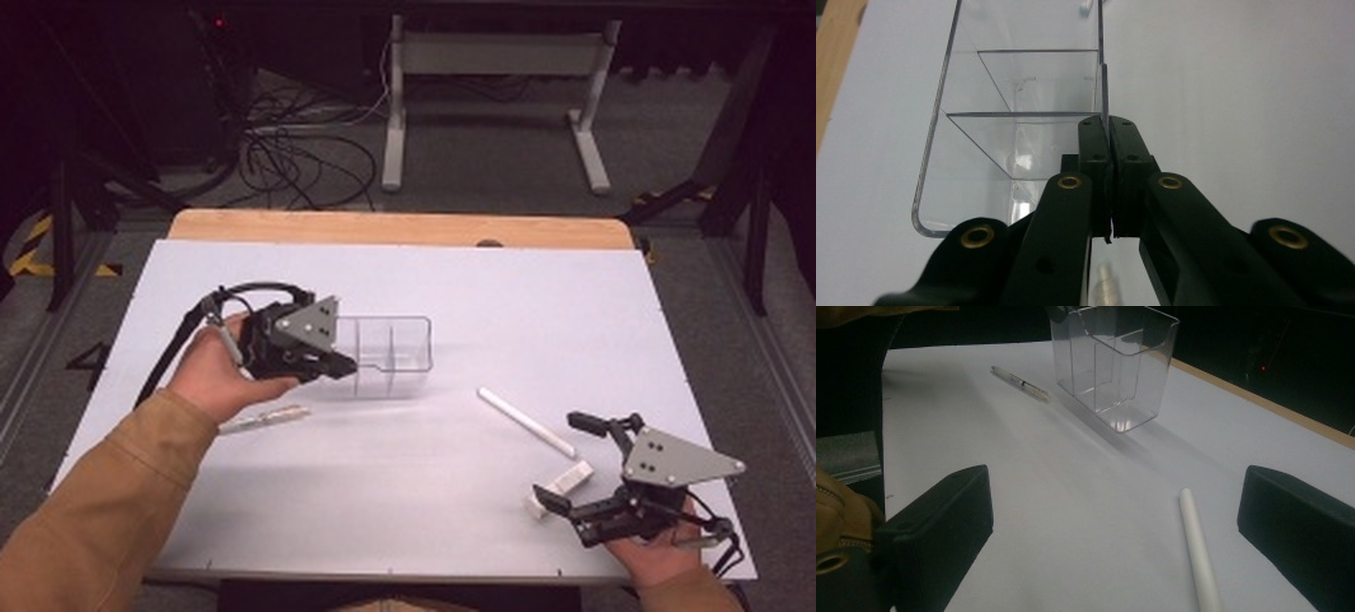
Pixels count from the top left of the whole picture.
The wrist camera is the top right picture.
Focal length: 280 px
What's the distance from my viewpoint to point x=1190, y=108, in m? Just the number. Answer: 0.224
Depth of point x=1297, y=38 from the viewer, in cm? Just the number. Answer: 21.9
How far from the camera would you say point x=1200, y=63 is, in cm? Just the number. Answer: 23.1
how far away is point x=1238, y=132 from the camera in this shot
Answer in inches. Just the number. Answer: 8.3
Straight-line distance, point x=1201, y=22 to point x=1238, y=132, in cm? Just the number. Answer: 10.2
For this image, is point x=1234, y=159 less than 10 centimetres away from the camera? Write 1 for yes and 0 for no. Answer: 0
